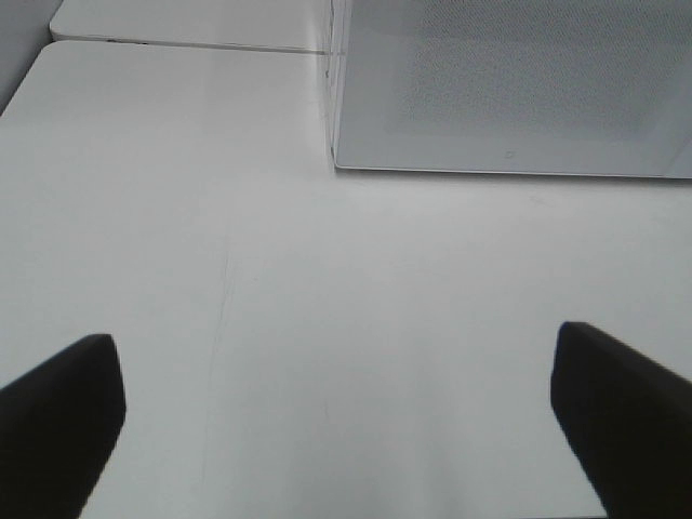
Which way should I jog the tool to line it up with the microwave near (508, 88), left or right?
right

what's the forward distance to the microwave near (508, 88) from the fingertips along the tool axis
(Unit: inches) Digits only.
15.4

